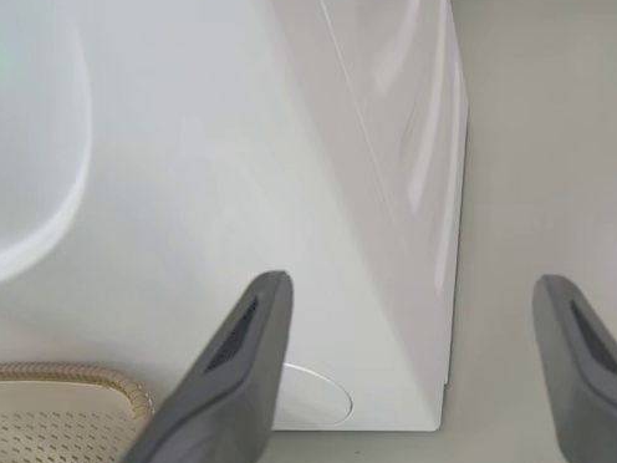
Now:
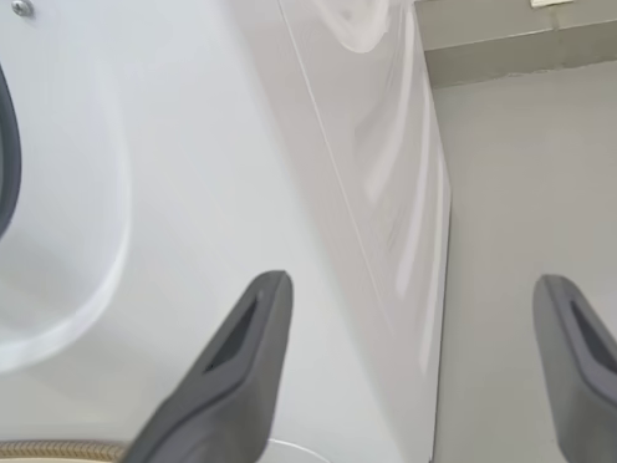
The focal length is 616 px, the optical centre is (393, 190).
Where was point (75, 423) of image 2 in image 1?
[62, 346]
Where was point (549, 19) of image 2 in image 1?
out of view
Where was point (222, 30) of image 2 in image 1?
out of view
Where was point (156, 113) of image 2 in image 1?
out of view
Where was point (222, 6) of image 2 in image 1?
out of view
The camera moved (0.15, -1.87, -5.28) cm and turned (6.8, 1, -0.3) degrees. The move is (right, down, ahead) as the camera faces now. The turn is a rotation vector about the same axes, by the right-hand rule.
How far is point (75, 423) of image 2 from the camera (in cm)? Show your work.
Match in image 1: (62, 346)
Lens distortion: small
Corrected for the turn = (62, 346) rotated by (-6.8, -1, 0.3) degrees = (34, 427)
Disparity in x = 34 - 75 = -41 px
Pixels from centre = 34 - 393 = -359 px
Depth = (focal length * move right - pixels from centre * move ahead) / disparity = (616 * 0.15 - (-359) * (-5.28)) / (-41) = (92.4 - 1895.52) / (-41) = -1803.12 / (-41) = 44.0 cm
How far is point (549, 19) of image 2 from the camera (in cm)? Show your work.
Match in image 1: out of view, so can't triangulate
Estimated depth ≈ 101.9 cm
